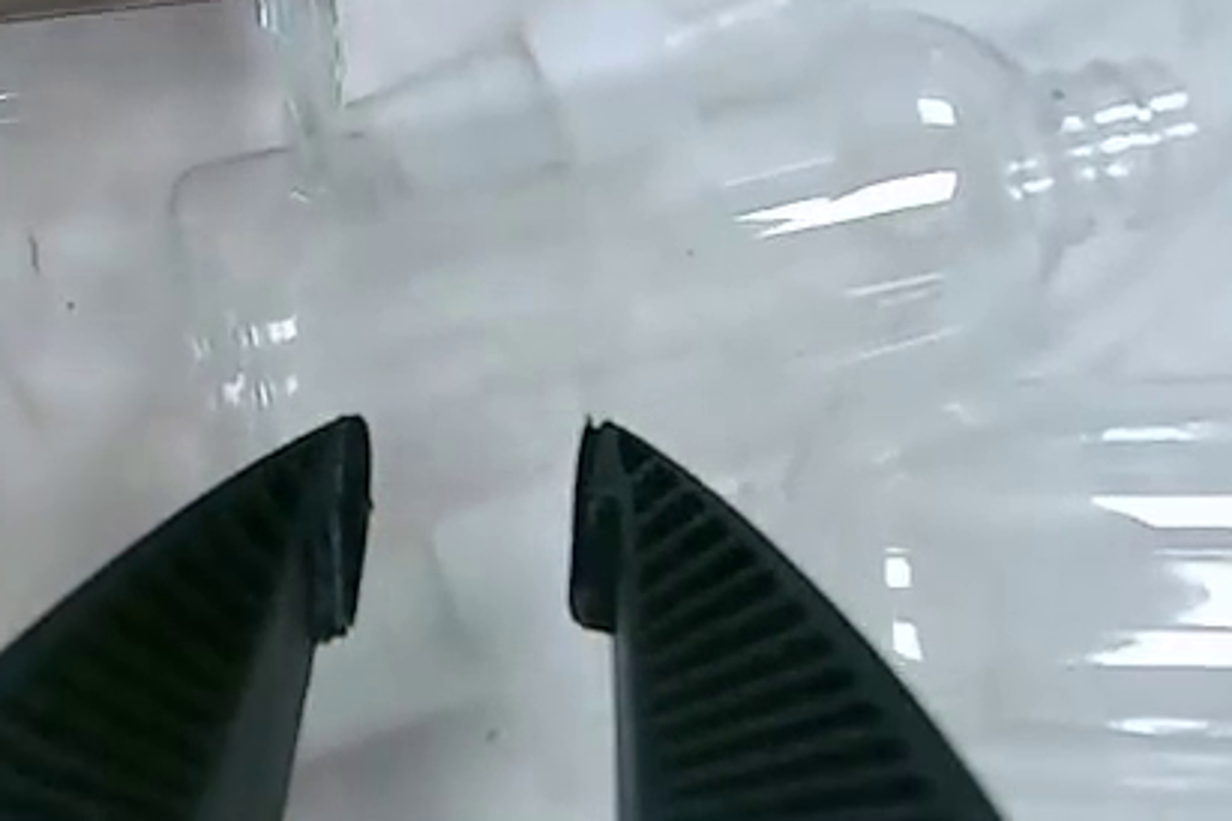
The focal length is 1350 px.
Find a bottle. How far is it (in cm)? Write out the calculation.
Pixel: (672, 247)
Edge pixels: (217, 316), (1186, 193)
Size in the image = √((1186 - 217)² + (316 - 193)²) = 977 px
Actual size ≈ 14.1 cm
Distance = focal length × actual size / size in the image = 1350 × 14.1 / 977 = 19.5 cm
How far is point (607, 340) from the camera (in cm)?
19.3
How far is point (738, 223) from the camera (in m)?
0.197
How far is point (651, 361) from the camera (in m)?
0.191
